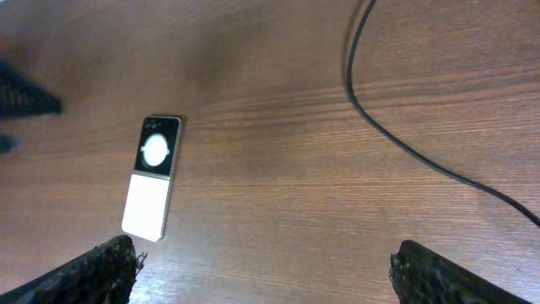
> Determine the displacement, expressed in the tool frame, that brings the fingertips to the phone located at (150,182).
16.4cm to the left, 12.7cm down, 25.4cm forward
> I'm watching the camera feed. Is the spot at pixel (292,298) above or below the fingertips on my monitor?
below
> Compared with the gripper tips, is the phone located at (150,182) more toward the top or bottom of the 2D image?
top
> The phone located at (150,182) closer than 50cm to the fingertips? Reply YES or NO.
YES
